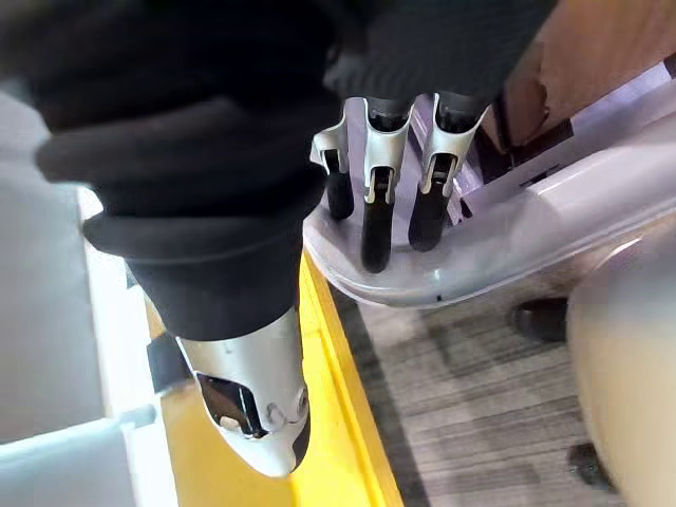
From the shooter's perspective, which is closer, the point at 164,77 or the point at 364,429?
the point at 164,77

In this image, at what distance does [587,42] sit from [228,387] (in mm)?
151

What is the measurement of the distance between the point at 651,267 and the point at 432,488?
2.005 ft

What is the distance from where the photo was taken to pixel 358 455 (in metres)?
0.445

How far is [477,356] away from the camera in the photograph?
569 millimetres

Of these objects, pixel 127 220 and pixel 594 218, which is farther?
pixel 594 218

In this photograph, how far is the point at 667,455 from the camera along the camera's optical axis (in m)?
0.109

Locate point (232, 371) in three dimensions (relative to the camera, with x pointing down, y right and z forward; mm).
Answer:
(25, -23, 74)

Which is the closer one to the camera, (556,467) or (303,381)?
(303,381)

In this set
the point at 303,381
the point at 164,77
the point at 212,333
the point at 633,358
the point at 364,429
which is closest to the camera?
the point at 164,77

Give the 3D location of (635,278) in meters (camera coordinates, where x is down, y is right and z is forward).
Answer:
(0.006, 0.138, 0.145)

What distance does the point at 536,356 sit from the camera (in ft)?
1.719

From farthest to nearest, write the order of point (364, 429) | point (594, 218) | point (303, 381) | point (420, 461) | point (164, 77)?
point (420, 461)
point (364, 429)
point (594, 218)
point (303, 381)
point (164, 77)

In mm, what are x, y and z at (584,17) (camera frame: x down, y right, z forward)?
(-74, 76, 94)

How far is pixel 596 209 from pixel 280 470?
5.19 inches

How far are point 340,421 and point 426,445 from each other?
0.800 feet

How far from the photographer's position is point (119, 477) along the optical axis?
0.846m

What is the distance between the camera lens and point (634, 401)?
130 mm

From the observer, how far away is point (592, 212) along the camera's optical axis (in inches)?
4.29

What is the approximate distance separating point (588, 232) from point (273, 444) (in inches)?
4.90

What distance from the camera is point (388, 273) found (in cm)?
14.3

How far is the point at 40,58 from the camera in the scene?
0.034 metres

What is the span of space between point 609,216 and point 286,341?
0.377 feet
